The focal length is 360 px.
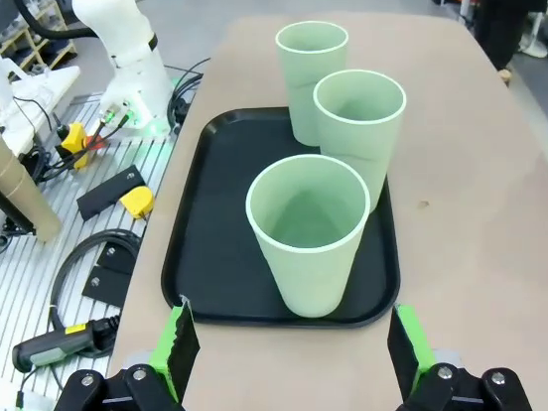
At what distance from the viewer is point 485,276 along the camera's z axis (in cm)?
35.6

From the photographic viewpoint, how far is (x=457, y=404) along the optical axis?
0.266 ft

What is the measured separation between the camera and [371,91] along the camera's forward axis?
0.345 metres

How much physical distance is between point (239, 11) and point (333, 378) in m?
3.196

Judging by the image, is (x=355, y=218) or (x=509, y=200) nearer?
(x=355, y=218)

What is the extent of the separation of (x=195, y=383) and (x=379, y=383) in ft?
0.600

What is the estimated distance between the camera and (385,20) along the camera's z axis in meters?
0.739

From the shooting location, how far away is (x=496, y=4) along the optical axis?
160.2 cm

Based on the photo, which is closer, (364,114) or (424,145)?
(364,114)

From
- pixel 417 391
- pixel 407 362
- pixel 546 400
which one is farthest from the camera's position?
pixel 546 400

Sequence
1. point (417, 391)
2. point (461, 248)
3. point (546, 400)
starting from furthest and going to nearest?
point (461, 248), point (546, 400), point (417, 391)

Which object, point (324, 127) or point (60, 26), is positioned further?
point (60, 26)

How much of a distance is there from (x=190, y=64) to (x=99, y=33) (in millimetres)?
1918

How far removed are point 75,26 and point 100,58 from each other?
1.220m

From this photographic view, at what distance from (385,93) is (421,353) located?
0.959 ft

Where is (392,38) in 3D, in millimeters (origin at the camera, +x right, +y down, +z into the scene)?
(249, -359, 684)

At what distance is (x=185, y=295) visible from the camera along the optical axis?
382 mm

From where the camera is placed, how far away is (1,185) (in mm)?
495

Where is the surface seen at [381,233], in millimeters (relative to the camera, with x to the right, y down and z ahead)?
(124, 32, 403)

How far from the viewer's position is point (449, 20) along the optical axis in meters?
0.742

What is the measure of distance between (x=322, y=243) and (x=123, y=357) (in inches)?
9.81

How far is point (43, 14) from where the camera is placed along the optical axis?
7.858 feet

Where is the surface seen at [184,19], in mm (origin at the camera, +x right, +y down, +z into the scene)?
(-832, -1706, 2935)
